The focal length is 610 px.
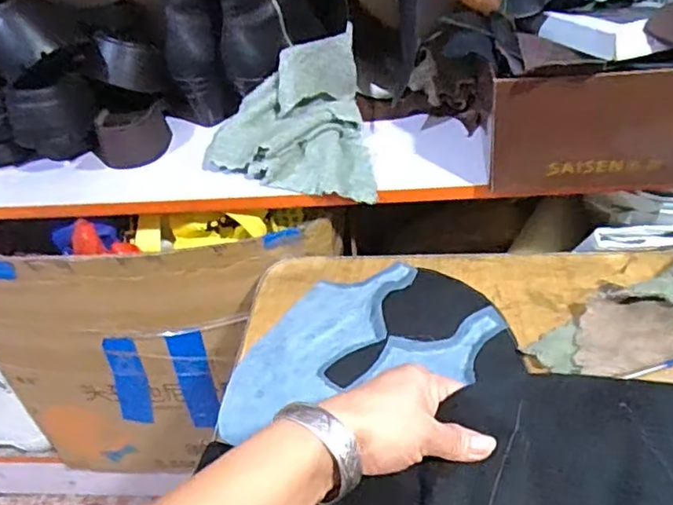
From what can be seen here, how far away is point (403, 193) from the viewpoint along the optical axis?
636 mm

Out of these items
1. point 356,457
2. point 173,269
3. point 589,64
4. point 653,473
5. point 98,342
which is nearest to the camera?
point 356,457

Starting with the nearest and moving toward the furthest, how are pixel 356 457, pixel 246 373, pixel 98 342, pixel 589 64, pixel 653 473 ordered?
pixel 356 457 → pixel 653 473 → pixel 589 64 → pixel 246 373 → pixel 98 342

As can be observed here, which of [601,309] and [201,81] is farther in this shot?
[201,81]

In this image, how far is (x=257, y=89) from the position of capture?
71.8 centimetres

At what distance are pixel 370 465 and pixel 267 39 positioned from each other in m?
0.535

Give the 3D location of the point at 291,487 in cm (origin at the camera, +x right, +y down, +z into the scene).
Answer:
(-2.2, 11.8, 30.4)

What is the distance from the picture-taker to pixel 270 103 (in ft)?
2.313

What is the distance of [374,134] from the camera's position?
70.6 cm

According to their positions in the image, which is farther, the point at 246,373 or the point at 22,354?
the point at 22,354

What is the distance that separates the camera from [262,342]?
1.925 ft

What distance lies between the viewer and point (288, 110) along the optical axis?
0.699 m

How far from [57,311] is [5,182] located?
19.1cm

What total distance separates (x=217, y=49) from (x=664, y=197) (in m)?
0.524

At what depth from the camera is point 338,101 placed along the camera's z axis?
0.721 meters

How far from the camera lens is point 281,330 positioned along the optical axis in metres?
0.596

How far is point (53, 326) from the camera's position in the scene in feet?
2.513

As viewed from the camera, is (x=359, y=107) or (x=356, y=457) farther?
(x=359, y=107)

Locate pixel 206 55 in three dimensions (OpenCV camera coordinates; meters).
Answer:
(-0.153, -0.233, 0.730)

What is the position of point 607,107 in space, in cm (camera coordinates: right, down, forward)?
(23.4, -12.5, 52.5)

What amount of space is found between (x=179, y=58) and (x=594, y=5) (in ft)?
1.506

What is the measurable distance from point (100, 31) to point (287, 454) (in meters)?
0.598

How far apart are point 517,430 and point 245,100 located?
1.667 ft
